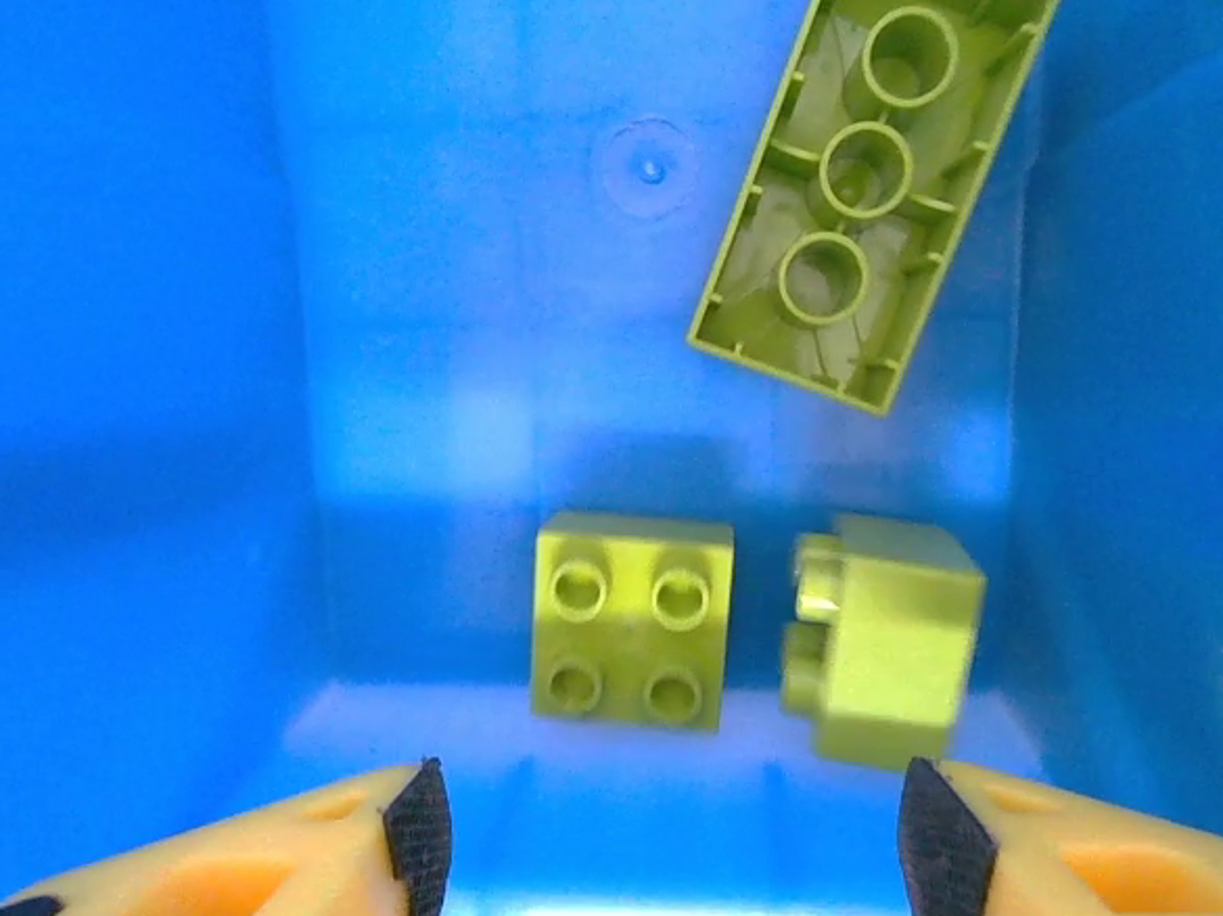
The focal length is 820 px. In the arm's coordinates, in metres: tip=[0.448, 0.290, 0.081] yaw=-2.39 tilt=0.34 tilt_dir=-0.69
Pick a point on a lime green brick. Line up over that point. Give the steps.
Lime green brick: pixel (630, 588)
Where the gripper would land: (681, 687)
Gap right in the image ≈ -0.008 m
Gap up in the image ≈ 0.017 m
Image right, in the arm's axes = (cos(yaw), sin(yaw)) = (cos(-2.39), sin(-2.39)) = (-0.731, -0.683)
Image up, in the arm's axes = (-sin(yaw), cos(yaw)) = (0.683, -0.731)
Move = gap right × image right + gap up × image up = -0.008 × (-0.731, -0.683) + 0.017 × (0.683, -0.731) = (0.017, -0.007) m
Target = tip + move = (0.448, 0.290) + (0.017, -0.007) = (0.465, 0.283) m
Distance to move = √(0.017² + (-0.007)²) = 0.018 m
Lined up before the move (within 0.02 m)? 0.018 < 0.02, so yes
